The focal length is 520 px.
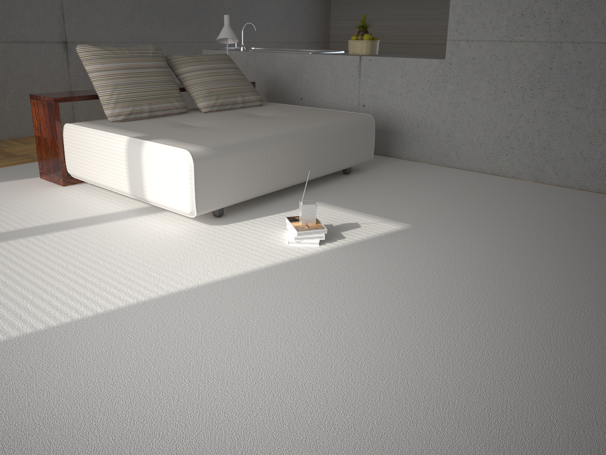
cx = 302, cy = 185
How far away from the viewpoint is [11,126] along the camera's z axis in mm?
6130

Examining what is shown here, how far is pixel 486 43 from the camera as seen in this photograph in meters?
4.63

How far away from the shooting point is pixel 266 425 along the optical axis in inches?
66.3

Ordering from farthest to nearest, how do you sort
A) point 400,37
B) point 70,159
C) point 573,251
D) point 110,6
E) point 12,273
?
point 400,37 > point 110,6 > point 70,159 > point 573,251 > point 12,273

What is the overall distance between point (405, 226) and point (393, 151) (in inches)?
82.7

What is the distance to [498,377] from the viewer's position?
6.36 ft

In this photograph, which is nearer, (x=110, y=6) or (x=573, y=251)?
(x=573, y=251)

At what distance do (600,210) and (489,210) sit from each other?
84cm

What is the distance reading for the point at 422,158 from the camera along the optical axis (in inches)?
207

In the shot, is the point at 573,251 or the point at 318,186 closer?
the point at 573,251

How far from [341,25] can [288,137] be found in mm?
7052

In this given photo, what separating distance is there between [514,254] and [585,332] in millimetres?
833

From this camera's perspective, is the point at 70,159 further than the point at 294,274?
Yes

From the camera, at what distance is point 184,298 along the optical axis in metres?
2.49

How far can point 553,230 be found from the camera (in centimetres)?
343

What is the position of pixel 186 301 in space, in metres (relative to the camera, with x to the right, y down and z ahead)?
(-0.55, 0.54, 2.45)

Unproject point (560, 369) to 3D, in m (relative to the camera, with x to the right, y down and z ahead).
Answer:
(0.98, 0.70, 1.99)

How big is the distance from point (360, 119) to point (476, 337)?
9.05 feet

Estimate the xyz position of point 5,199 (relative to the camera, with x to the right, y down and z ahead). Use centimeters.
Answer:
(-222, 11, 390)

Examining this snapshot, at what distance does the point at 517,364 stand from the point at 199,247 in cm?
181

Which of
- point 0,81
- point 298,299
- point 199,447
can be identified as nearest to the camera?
point 199,447

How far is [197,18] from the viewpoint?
7.91 m

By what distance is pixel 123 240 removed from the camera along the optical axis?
125 inches
